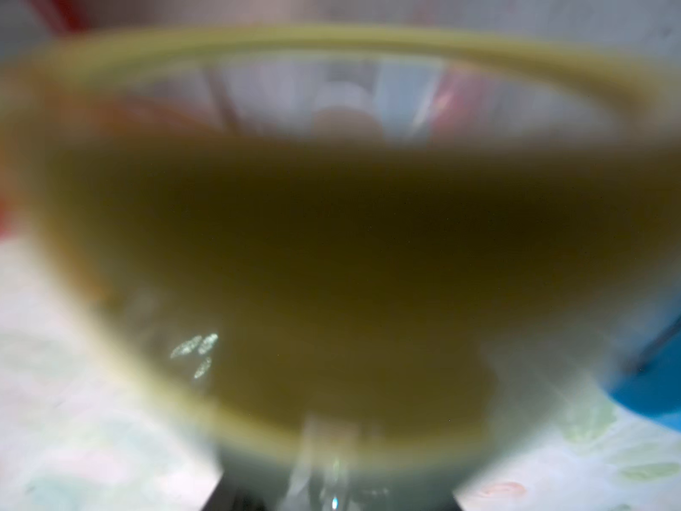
Input: What's the distance from my viewpoint to point (650, 468)? Use a full sentence.
Output: The distance between the lens and point (650, 468) is 169 millimetres.
Input: What's the distance from my viewpoint to point (85, 441)? Use a full sentence.
Output: The distance between the lens and point (85, 441) is 119 millimetres.
Input: What's the distance from my viewpoint to point (442, 105)? Use a full sentence.
Output: The distance between the lens and point (442, 105) is 72 millimetres.
Input: What's the distance from my viewpoint to point (54, 285)? Use a full sentence.
Output: The distance between the lens and point (54, 285) is 78 millimetres.
Input: What's the distance from my viewpoint to point (597, 452)? Use a full sentence.
Output: The distance between the lens and point (597, 452) is 155 millimetres.
Input: What's the distance from my viewpoint to point (444, 102)? Use a full sentence.
Output: The distance between the lens and point (444, 102) is 72 millimetres.
Input: Distance of point (650, 468) relative to point (85, 441)? Use a full sentence.
Output: Point (650, 468) lies at a distance from point (85, 441) of about 295 millimetres.
